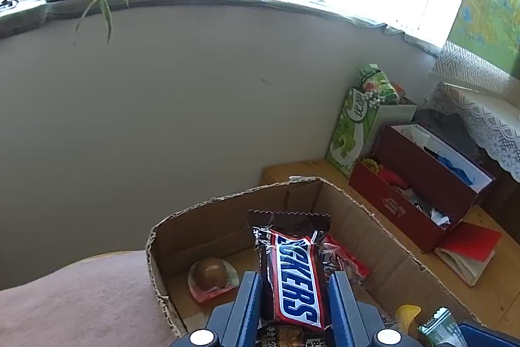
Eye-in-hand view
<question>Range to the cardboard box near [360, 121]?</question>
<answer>Looks like 0.785m.</answer>
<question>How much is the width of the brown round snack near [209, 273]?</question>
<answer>Approximately 0.028m.</answer>
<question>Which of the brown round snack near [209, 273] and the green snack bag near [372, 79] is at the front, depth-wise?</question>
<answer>The brown round snack sits closer.</answer>
